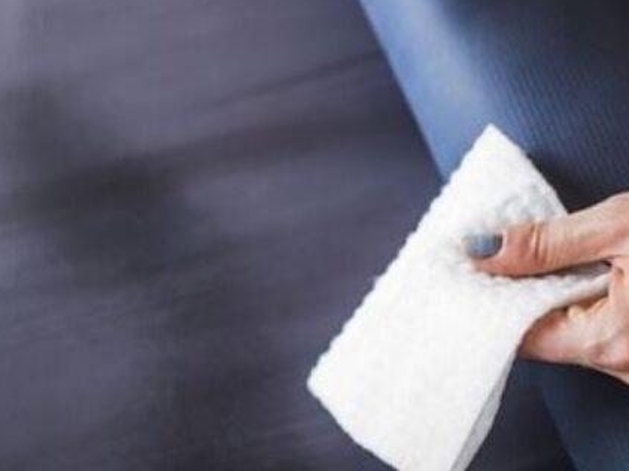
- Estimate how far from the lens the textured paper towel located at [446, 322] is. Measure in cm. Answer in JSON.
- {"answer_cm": 86.7}
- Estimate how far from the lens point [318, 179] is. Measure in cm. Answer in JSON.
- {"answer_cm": 99.2}
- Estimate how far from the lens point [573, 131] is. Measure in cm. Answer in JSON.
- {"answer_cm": 91.3}
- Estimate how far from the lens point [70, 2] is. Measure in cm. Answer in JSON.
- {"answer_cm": 105.1}
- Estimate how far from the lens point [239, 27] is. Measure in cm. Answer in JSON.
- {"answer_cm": 103.8}
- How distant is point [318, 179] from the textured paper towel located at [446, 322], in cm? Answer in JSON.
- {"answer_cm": 14.0}
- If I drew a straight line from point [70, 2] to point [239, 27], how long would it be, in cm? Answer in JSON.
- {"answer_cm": 8.5}
